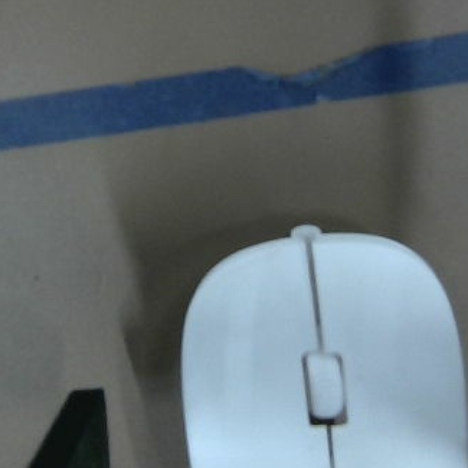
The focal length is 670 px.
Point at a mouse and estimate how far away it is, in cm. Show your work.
Position in the image: (323, 372)
Edges: (182, 365), (462, 365)
Span in pixels = 462 - 182 = 280 px
Real span: about 5.6 cm
Depth = focal length * real span / span in pixels = 670 * 5.6 / 280 = 13.4 cm
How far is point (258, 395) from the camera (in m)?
0.13
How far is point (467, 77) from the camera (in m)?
0.13
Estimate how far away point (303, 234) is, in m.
0.14
